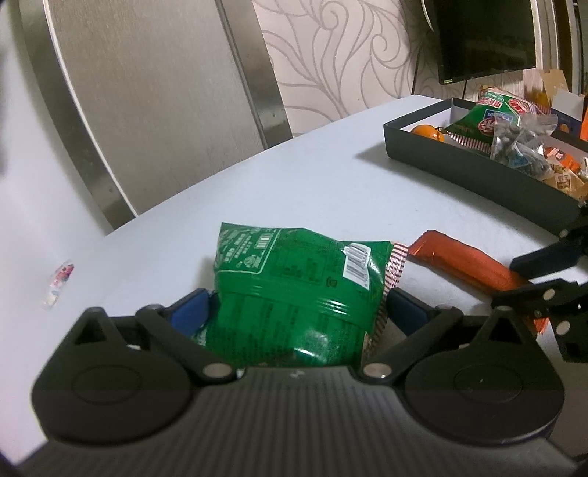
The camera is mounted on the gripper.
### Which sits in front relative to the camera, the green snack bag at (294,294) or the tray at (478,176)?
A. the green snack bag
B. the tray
A. the green snack bag

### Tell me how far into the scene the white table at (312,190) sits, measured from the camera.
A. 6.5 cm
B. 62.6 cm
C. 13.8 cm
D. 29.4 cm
D. 29.4 cm

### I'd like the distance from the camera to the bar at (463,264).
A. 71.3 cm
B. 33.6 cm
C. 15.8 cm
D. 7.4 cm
C. 15.8 cm

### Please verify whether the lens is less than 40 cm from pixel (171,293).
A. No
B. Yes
B. Yes

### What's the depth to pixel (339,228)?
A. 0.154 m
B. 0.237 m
B. 0.237 m

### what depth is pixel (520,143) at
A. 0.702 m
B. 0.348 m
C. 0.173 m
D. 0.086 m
C. 0.173 m

